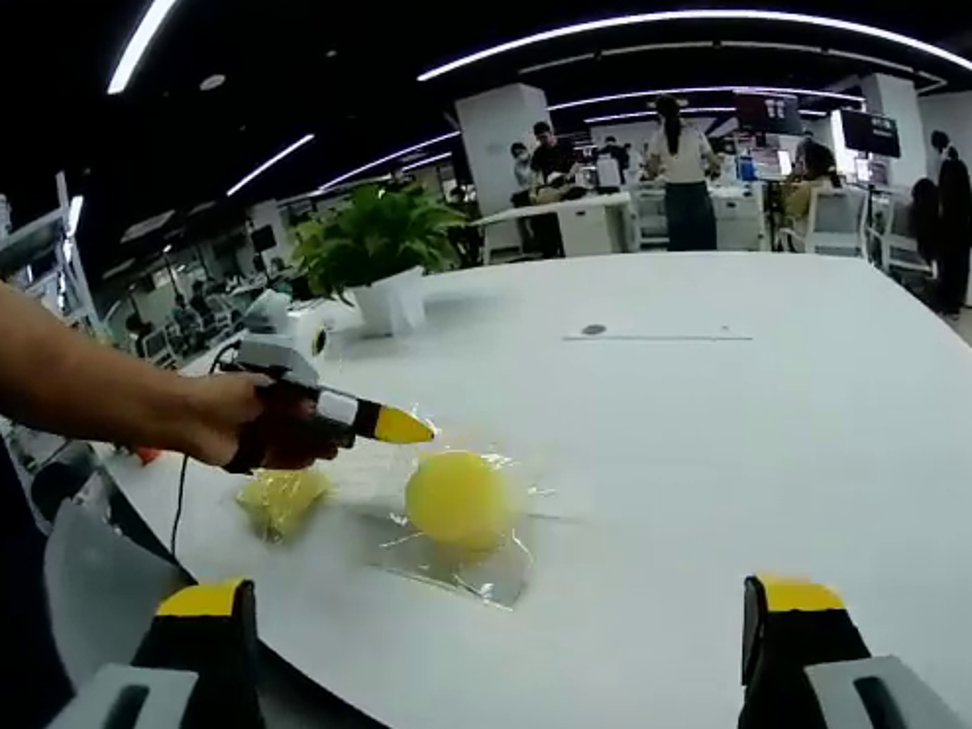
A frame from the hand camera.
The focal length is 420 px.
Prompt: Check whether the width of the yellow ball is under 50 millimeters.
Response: nope

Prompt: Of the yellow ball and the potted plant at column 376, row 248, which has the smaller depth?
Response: yellow ball

